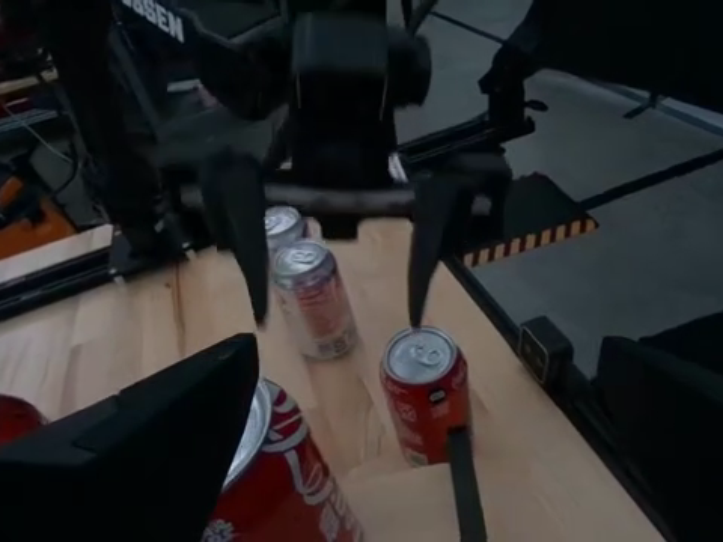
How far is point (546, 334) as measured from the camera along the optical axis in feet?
1.40

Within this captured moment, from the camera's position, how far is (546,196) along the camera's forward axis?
2.02 m

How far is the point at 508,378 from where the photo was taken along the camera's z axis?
46.3 cm

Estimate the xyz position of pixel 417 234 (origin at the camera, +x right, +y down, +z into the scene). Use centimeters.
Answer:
(2.9, -1.8, 24.4)

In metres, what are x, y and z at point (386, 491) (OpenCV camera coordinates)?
(0.014, 0.118, 0.259)

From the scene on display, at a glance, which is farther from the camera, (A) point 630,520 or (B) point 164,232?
(B) point 164,232

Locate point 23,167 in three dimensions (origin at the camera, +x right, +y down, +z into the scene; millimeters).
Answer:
(-1426, -436, 2130)

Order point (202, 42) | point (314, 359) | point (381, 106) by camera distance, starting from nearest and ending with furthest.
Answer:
1. point (381, 106)
2. point (202, 42)
3. point (314, 359)

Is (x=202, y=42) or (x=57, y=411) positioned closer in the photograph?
(x=202, y=42)

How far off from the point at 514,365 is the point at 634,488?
0.15m

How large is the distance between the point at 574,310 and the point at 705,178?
3.198 ft

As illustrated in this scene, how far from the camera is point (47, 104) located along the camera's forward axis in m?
2.97

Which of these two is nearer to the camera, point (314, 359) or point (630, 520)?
point (630, 520)

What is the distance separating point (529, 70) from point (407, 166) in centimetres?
24.2

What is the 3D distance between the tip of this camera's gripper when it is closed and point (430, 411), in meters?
0.26

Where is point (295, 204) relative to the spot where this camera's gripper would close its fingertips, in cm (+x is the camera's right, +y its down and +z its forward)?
(-5.2, -5.7, 16.6)

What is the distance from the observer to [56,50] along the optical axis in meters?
0.48

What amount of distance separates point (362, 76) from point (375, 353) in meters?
0.34

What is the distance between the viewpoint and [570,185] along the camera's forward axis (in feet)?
6.89

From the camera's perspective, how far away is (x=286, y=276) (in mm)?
458

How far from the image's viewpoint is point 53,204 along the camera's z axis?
211.1 cm

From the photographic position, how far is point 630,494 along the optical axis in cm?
36.0

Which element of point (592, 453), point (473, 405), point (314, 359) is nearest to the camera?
point (592, 453)

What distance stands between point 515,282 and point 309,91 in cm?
159.4

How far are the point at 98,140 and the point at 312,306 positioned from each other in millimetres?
337

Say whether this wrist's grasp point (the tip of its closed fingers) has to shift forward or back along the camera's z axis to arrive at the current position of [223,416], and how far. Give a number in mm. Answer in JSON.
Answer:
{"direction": "back", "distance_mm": 18}

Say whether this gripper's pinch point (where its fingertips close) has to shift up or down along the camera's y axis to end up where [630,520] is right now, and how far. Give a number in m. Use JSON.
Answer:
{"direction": "down", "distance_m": 0.166}
